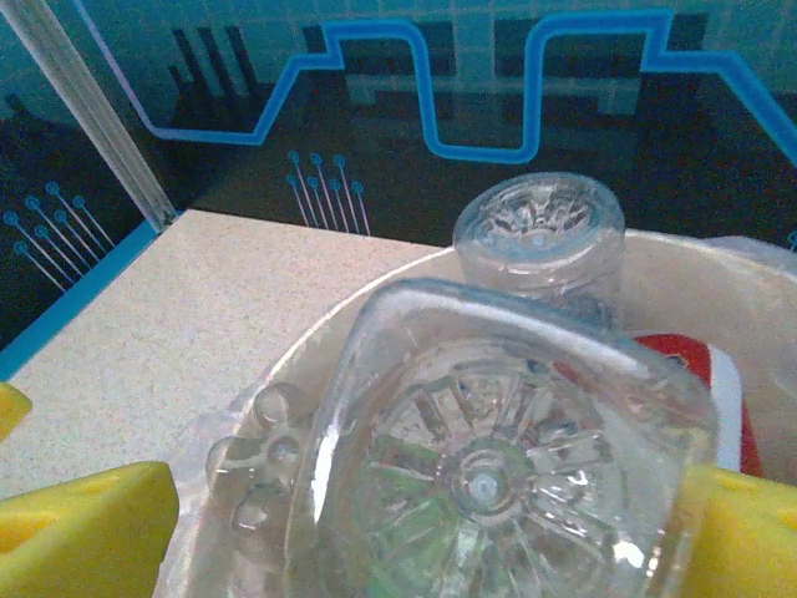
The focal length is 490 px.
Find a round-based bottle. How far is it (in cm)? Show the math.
Location: (538, 238)
Opposite edges: (463, 209), (620, 259)
Size in pixels = √((620 - 463)² + (259 - 209)²) = 165 px
Real size ≈ 6.4 cm
Distance from the camera = focal length × real size / size in pixels = 490 × 6.4 / 165 = 19.0 cm
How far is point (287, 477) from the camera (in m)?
0.160
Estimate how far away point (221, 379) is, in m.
0.591
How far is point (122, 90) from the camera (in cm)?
71.9
